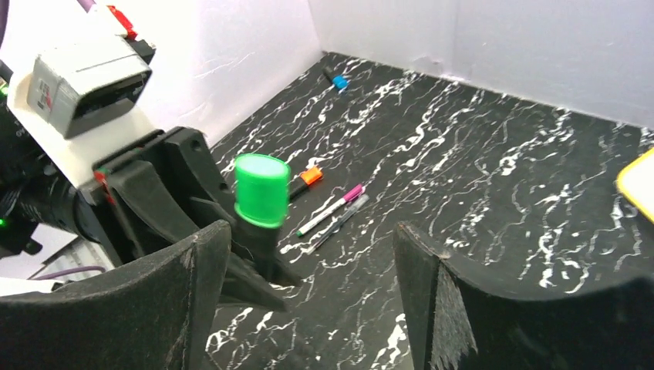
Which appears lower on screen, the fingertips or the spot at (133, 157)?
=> The fingertips
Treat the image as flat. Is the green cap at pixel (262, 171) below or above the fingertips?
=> Above
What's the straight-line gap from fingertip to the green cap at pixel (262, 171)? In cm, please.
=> About 3 cm
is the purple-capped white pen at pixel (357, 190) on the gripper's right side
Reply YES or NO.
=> YES
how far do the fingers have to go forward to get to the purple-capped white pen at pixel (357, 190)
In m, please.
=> About 0.29 m
